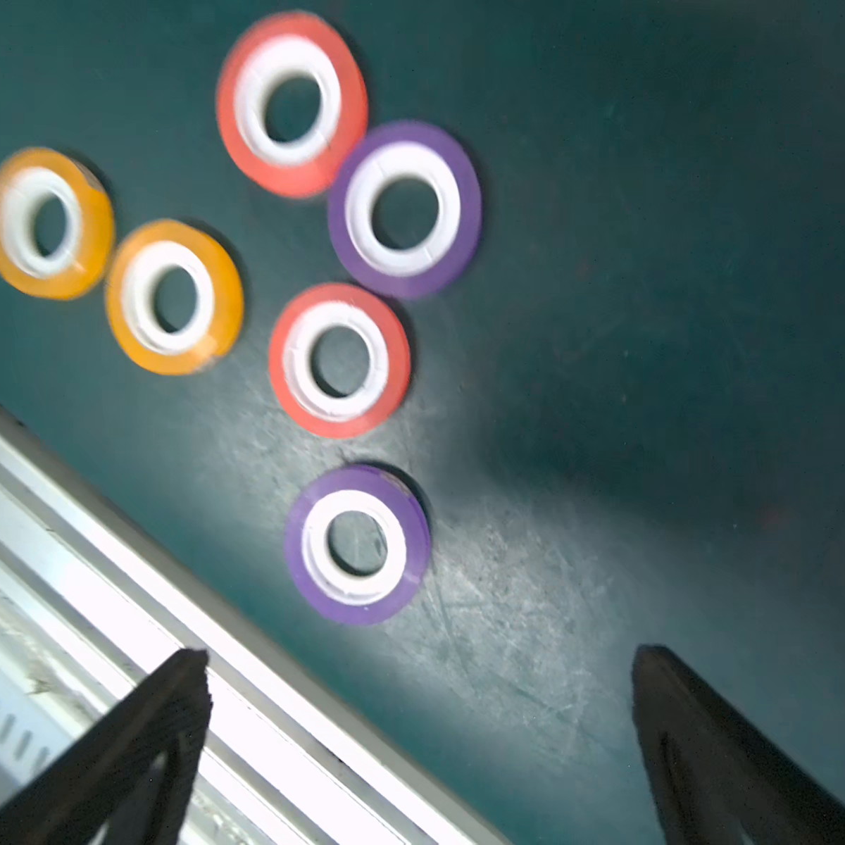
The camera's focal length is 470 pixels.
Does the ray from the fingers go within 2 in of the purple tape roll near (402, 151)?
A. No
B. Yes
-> A. No
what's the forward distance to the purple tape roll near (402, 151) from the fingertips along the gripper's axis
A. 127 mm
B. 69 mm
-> A. 127 mm
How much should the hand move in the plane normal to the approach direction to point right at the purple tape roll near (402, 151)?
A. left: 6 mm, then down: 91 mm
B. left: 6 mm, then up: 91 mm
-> B. left: 6 mm, then up: 91 mm
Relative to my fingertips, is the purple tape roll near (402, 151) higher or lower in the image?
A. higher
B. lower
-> A. higher
